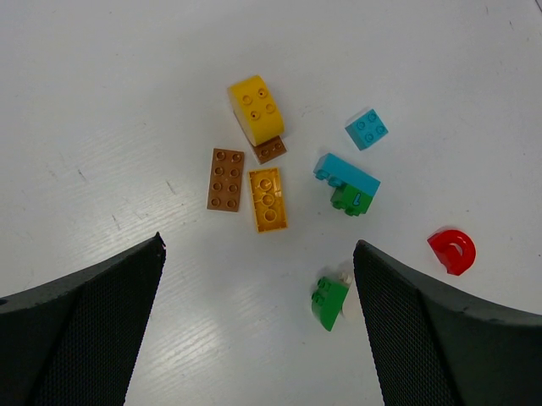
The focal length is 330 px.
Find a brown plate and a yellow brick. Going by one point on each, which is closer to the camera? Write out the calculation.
Brown plate: at (225, 180), depth ≈ 34.3 cm
Yellow brick: at (257, 109), depth ≈ 31.0 cm
Comparison: 31.0 < 34.3
Closer: yellow brick
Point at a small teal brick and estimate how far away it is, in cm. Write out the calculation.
Position in the image: (367, 128)
Edge pixels: (352, 140), (380, 120)
Apparent span = √((380 − 352)² + (140 − 120)²) = 34 px
True span ≈ 3.7 cm
Distance from the camera = focal length × true span ÷ apparent span = 330 × 3.7 ÷ 34 = 35.9 cm
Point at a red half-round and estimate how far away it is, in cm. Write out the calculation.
Position in the image: (451, 251)
Edge pixels: (442, 230), (468, 269)
Apparent span = √((468 − 442)² + (269 − 230)²) = 47 px
True span ≈ 5.1 cm
Distance from the camera = focal length × true span ÷ apparent span = 330 × 5.1 ÷ 47 = 35.8 cm
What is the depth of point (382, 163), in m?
0.377
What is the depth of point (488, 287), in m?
0.394
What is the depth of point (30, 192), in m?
0.321
